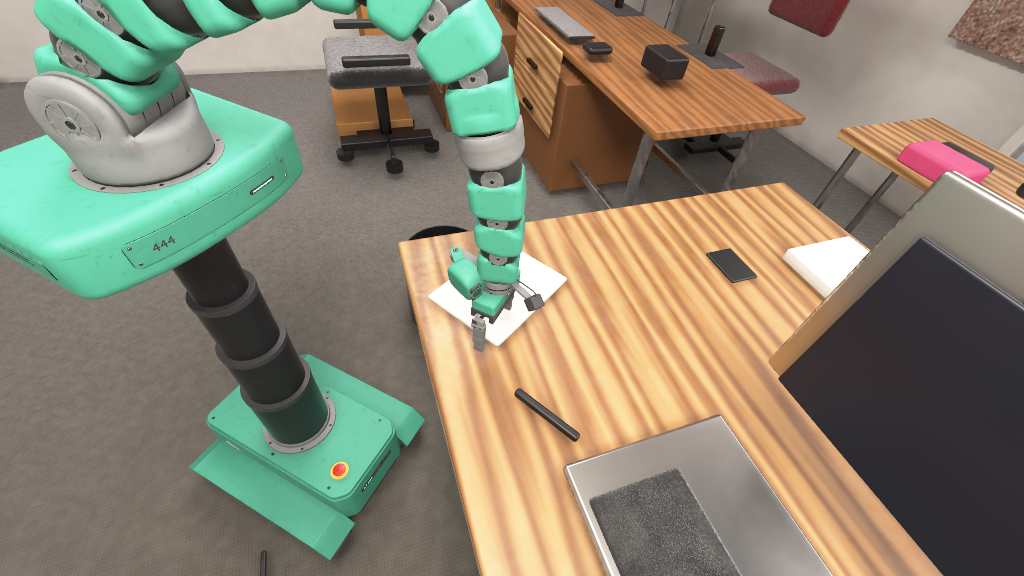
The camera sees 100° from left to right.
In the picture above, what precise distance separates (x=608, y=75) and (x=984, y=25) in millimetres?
1955

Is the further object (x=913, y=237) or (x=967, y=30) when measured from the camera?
(x=967, y=30)

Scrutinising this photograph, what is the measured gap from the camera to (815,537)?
0.686 m

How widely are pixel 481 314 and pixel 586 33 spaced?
2008 mm

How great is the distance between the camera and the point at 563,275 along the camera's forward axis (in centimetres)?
103.9

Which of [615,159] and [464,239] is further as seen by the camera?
[615,159]

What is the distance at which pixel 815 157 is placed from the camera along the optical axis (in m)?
3.160

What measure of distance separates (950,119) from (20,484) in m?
4.355

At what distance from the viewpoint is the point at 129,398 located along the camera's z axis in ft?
4.979

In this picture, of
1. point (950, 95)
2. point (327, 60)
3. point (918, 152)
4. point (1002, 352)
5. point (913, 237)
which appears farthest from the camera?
point (950, 95)

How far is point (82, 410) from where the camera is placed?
4.842 feet

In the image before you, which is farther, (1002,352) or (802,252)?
(802,252)

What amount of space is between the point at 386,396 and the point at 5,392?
4.345ft

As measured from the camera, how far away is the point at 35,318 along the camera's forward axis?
170.4 centimetres

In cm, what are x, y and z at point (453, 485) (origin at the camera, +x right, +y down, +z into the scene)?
(-19.1, 64.3, 141.2)

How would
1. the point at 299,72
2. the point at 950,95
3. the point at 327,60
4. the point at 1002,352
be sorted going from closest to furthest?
the point at 1002,352 < the point at 327,60 < the point at 950,95 < the point at 299,72

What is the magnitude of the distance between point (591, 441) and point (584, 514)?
0.132 metres

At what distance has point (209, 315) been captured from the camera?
0.817 meters

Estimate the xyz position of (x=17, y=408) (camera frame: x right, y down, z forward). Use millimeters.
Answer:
(-1668, 406, 1462)

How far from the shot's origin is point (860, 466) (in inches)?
21.69

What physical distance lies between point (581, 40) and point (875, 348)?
7.228 feet

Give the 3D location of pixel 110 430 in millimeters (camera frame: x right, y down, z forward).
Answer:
(-1333, 473, 1439)

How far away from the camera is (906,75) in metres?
2.561
